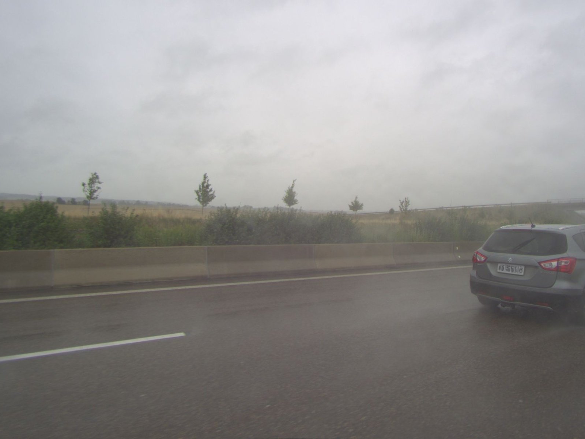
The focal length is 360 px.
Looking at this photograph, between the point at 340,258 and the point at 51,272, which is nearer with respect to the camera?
the point at 51,272

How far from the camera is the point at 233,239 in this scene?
35.5 ft

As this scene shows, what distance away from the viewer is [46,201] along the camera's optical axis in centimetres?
880

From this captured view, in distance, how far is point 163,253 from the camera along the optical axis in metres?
9.45

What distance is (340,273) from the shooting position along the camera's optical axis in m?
10.5

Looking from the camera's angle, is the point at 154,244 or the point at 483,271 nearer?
the point at 483,271

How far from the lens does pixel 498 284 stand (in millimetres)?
4318

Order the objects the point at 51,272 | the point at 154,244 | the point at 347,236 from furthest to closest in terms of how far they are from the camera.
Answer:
the point at 347,236 → the point at 154,244 → the point at 51,272

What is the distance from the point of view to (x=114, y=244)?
889 centimetres

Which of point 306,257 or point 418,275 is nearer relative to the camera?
point 418,275

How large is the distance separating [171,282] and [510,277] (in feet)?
25.0

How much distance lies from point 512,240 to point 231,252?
7580 millimetres

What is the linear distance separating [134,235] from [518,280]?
864cm

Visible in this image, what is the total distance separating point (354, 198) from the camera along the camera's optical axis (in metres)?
45.7

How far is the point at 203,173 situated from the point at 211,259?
26.7m

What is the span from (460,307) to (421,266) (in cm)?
74

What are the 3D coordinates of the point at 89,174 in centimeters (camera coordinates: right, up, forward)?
(-1704, 361, 3054)

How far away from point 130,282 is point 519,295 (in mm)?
8151

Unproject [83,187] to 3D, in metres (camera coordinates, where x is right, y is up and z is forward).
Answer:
(-17.56, 2.57, 30.60)

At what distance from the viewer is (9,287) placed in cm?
775

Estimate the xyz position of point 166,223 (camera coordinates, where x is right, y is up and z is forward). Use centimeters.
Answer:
(-357, -11, 1030)

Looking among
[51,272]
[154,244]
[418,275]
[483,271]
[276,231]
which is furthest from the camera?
[276,231]

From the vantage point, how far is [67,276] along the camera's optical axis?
27.2 ft
